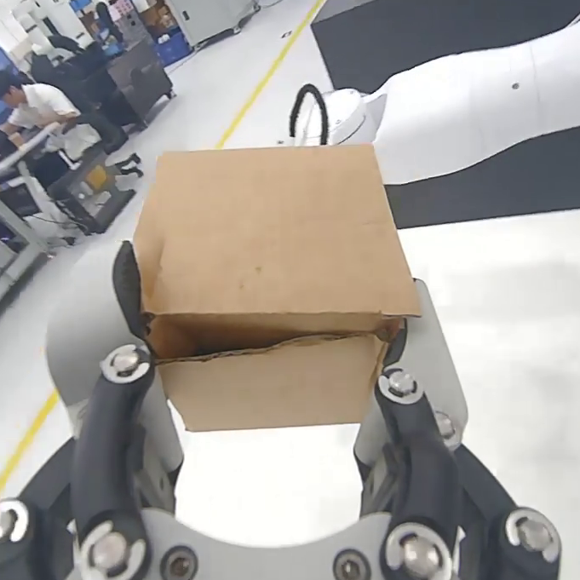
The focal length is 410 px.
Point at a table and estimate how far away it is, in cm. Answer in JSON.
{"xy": [542, 356], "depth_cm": 47.7}
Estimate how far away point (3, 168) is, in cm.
273.4
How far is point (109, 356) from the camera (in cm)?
8.9
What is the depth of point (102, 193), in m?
3.133
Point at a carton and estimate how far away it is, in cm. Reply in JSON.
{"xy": [270, 230], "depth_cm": 12.4}
